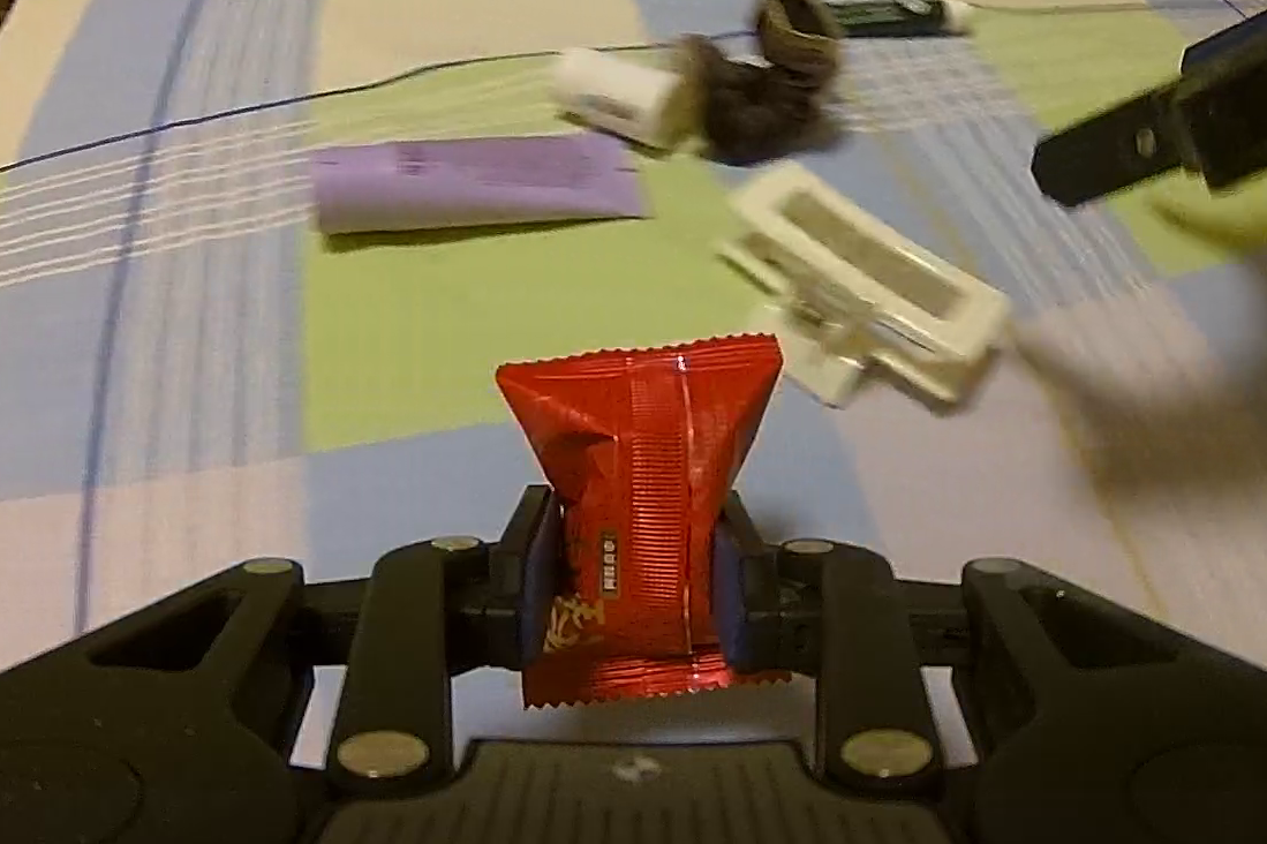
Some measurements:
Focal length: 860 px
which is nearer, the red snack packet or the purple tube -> Pretty sure it's the red snack packet.
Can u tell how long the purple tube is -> It comes to about 4.3 inches.
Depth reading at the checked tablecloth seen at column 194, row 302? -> Approximately 10.4 inches.
